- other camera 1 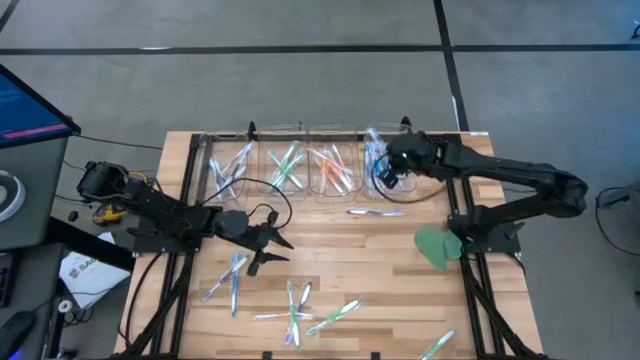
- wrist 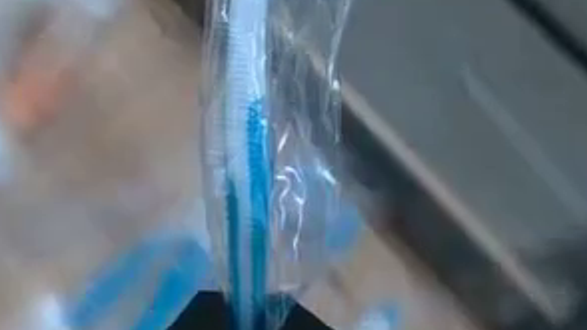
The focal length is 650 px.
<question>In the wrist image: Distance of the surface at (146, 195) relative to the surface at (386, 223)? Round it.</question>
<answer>About 0.13 metres</answer>
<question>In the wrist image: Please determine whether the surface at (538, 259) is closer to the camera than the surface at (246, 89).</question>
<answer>No</answer>
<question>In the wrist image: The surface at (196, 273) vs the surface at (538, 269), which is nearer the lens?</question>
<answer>The surface at (196, 273)</answer>
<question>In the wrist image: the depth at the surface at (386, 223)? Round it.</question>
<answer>About 0.35 metres</answer>
